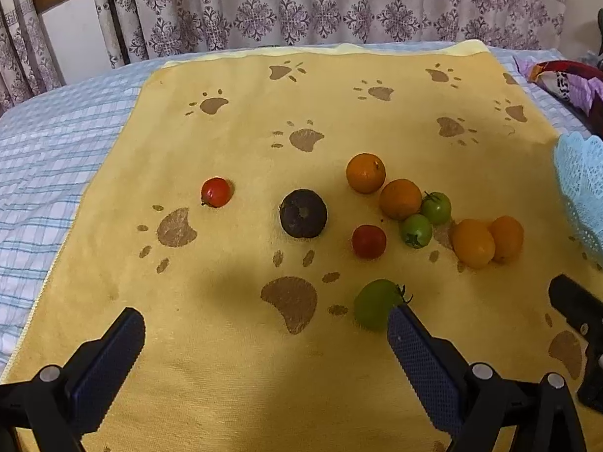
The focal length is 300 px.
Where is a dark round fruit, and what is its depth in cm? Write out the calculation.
Position in the image: (302, 210)
Opposite edges: (279, 213), (327, 213)
Apparent size = 327 - 279 = 48 px
Actual size ≈ 3.8 cm
Depth = focal length × actual size / apparent size = 300 × 3.8 / 48 = 23.8 cm
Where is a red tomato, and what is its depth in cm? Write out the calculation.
Position in the image: (368, 240)
Opposite edges: (369, 224), (369, 259)
Apparent size = 259 - 224 = 35 px
Actual size ≈ 2.6 cm
Depth = focal length × actual size / apparent size = 300 × 2.6 / 35 = 22.3 cm
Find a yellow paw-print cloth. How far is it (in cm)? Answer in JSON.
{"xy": [240, 425], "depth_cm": 15.9}
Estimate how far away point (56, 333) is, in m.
0.201
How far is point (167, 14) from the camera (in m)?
0.598
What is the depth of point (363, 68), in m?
0.426
